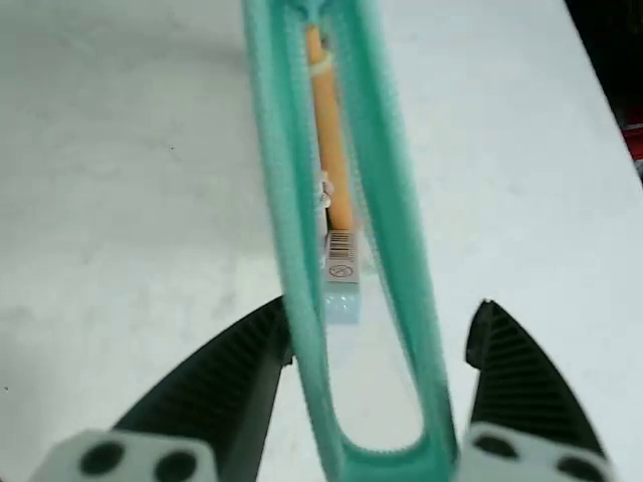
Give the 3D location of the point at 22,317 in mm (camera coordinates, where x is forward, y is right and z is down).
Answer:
(235, -160, 40)

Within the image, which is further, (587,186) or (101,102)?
(587,186)

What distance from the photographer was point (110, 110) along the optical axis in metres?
0.242

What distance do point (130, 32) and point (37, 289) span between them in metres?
0.144

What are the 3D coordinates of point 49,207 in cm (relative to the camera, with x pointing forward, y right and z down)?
(23.6, -14.6, -1.8)

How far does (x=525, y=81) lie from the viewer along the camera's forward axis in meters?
0.337

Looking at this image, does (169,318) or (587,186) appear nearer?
(169,318)

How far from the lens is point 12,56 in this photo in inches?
8.79

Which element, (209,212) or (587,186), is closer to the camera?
(209,212)

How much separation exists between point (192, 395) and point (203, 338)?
185 mm

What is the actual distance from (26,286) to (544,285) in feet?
1.152

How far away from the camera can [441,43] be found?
1.013ft

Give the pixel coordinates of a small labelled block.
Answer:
[342, 276]

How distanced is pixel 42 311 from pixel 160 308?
58 mm

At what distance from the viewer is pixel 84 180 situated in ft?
0.791

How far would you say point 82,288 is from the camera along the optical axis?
24.5cm

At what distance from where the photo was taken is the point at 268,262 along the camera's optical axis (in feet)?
0.921

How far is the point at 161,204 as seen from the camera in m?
0.257
